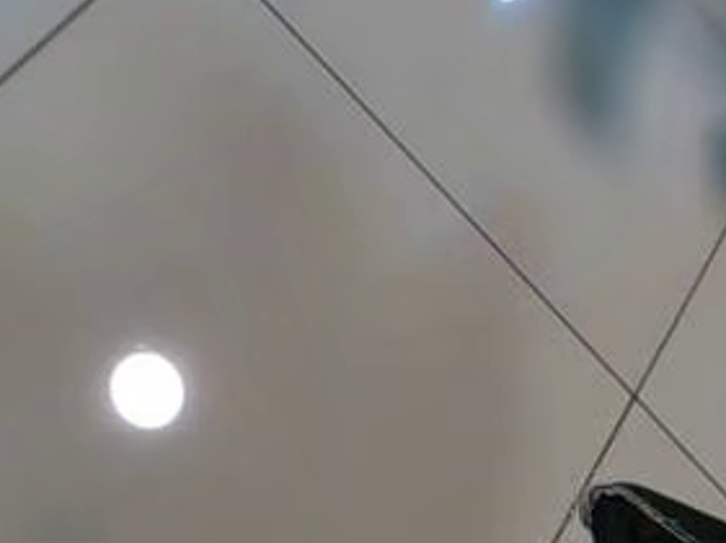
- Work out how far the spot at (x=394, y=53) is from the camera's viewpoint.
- Approximately 1.018 m.
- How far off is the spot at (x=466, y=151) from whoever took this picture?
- Approximately 1.028 m.
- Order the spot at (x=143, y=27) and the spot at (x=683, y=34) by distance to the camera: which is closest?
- The spot at (x=143, y=27).
